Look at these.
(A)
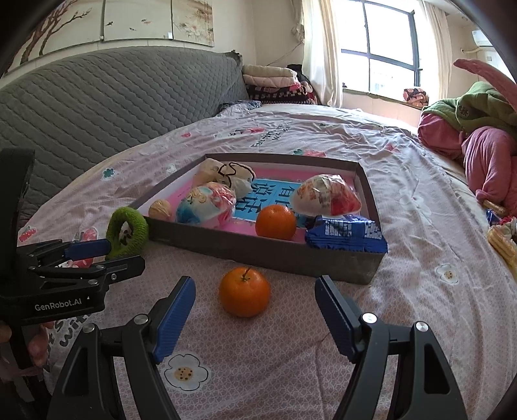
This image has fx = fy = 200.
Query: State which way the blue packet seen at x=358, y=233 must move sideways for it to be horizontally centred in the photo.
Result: Left
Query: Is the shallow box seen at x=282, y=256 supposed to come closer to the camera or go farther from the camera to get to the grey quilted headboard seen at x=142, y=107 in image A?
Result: Farther
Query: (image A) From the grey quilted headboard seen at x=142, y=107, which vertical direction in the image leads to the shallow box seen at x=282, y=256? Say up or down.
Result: Down
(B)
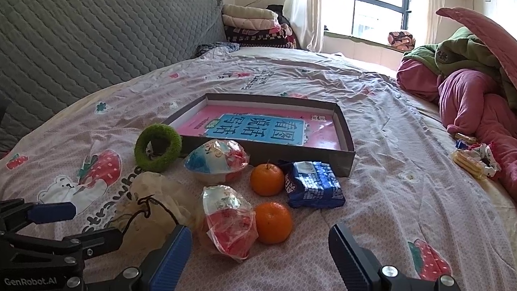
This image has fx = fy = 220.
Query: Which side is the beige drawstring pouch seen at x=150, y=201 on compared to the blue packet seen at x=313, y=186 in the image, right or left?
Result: Left
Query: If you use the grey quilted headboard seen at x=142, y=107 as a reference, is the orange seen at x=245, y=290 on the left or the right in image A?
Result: Right
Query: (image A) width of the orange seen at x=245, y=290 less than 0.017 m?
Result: No
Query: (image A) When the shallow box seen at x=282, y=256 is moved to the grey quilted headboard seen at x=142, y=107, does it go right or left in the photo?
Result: Left
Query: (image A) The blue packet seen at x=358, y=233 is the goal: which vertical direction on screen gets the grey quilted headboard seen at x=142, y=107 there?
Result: Down
